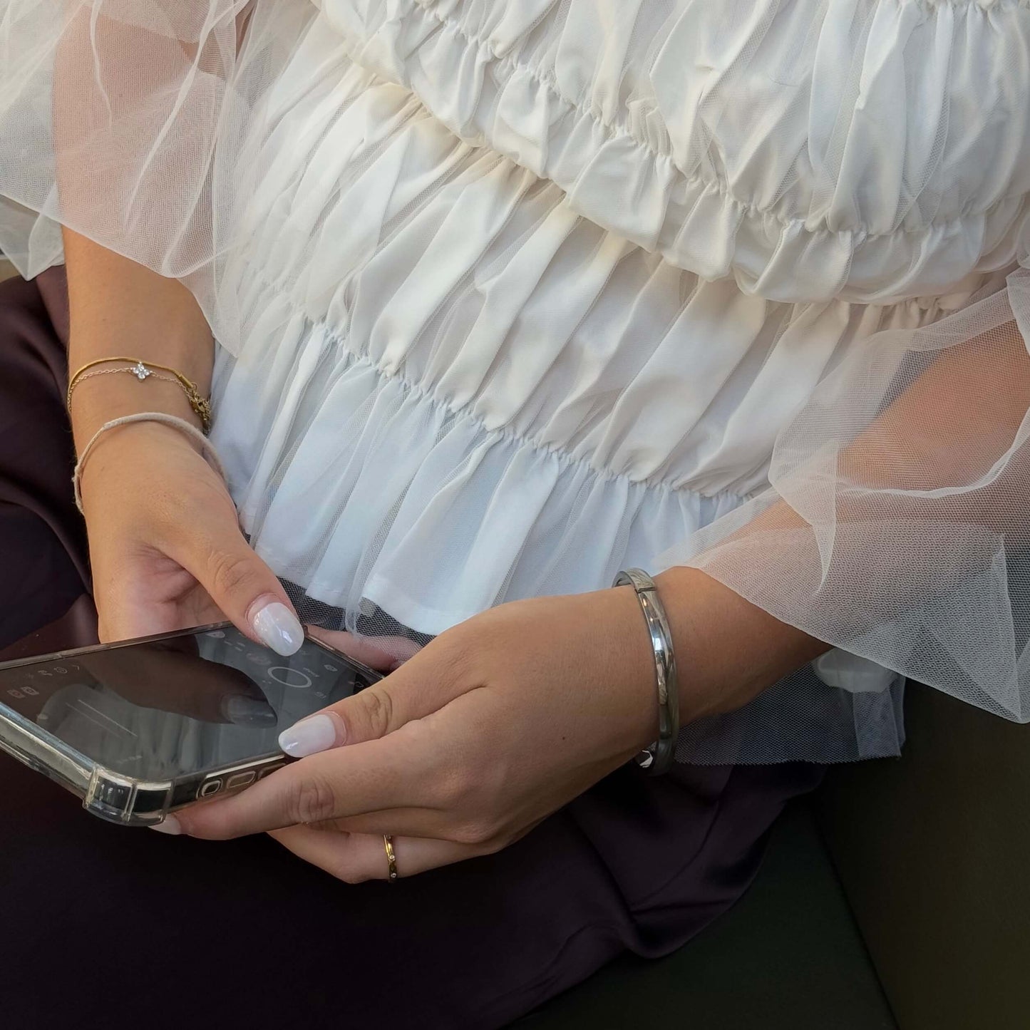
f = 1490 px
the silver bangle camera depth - 45.4 cm
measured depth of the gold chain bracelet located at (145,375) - 53.4 cm
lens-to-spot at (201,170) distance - 49.4 cm
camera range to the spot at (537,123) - 44.4 cm
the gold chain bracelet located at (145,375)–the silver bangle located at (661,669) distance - 21.8 cm
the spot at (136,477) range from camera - 49.8 cm
